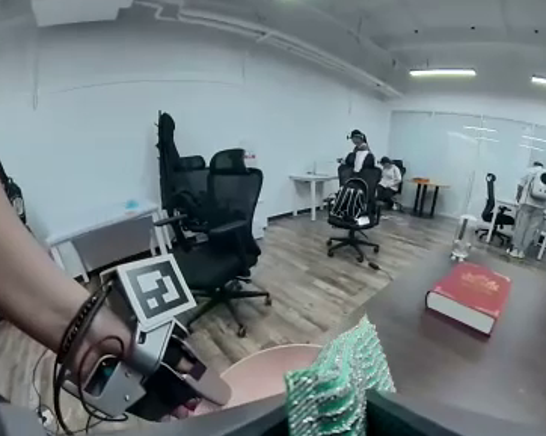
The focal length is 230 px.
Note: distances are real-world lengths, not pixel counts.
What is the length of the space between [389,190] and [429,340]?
15.396ft

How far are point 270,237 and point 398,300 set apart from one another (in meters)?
2.725

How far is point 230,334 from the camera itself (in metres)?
1.419

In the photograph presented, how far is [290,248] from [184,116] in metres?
2.129

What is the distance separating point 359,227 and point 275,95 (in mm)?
2561

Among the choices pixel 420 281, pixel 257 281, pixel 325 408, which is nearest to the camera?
pixel 325 408

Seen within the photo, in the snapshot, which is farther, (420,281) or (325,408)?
(420,281)

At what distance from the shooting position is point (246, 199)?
157.3 centimetres

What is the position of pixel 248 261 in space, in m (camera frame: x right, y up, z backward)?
(-0.166, -0.276, -1.501)

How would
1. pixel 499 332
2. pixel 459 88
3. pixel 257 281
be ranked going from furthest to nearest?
1. pixel 459 88
2. pixel 257 281
3. pixel 499 332

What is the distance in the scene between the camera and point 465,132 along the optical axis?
11.733 ft

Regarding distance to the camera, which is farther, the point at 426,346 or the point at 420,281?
the point at 420,281

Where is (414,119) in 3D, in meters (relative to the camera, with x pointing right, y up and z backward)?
(2.909, 2.359, -4.464)

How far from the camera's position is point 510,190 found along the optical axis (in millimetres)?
2889

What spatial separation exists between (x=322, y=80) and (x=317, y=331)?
13.724 ft

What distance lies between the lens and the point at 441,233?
3.031 meters

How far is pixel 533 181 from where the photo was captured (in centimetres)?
185.5

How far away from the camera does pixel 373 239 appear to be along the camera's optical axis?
2.884m

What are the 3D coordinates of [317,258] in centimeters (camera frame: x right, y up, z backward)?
(46.8, -43.0, -241.7)

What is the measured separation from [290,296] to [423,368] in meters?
1.569

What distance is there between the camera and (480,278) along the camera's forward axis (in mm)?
428

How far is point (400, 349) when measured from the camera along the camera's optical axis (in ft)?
1.044

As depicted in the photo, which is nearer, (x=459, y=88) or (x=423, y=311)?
(x=423, y=311)
